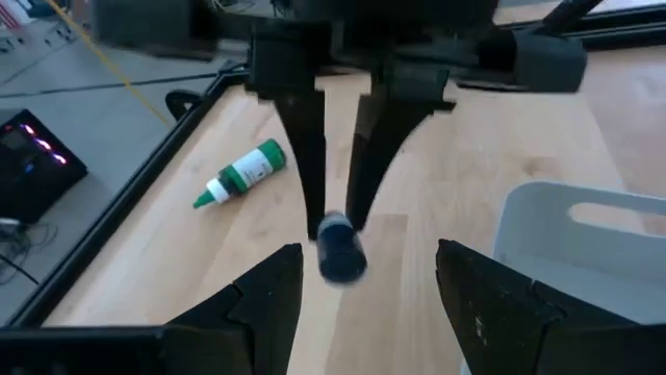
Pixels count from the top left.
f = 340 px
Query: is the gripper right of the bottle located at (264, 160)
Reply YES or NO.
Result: YES
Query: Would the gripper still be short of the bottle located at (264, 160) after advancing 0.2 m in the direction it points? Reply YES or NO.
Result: YES
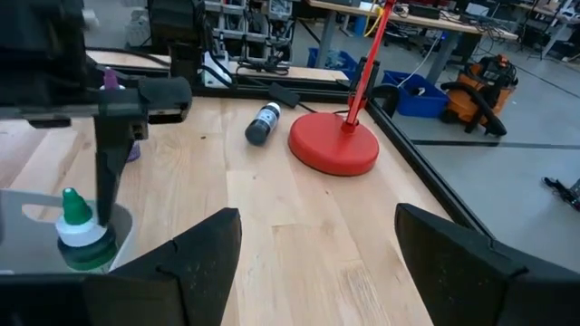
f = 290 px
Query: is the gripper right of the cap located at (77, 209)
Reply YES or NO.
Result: YES
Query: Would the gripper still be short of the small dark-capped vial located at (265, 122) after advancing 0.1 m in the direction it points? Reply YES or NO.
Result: YES
